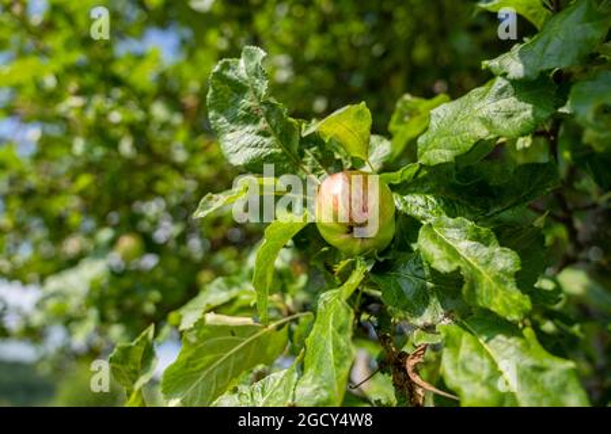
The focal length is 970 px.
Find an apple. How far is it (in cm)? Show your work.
Location: (356, 212)
Edge pixels: (330, 175), (380, 250)
Apparent size = √((380 - 330)² + (250 - 175)²) = 90 px
Real size ≈ 5.0 cm
Distance from the camera = focal length × real size / apparent size = 970 × 5.0 / 90 = 53.9 cm
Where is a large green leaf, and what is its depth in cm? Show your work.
Location: (474, 185)
Edge pixels: (395, 200), (557, 179)
Apparent size = √((557 - 395)² + (200 - 179)²) = 163 px
Real size ≈ 9.4 cm
Distance from the camera = focal length × real size / apparent size = 970 × 9.4 / 163 = 55.9 cm
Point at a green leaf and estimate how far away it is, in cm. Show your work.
Location: (505, 366)
Edge pixels: (444, 345), (587, 398)
Apparent size = √((587 - 444)² + (398 - 345)²) = 153 px
Real size ≈ 7.3 cm
Distance from the camera = focal length × real size / apparent size = 970 × 7.3 / 153 = 46.3 cm
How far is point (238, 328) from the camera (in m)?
0.629
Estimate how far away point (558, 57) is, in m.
0.509
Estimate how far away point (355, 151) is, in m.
0.572
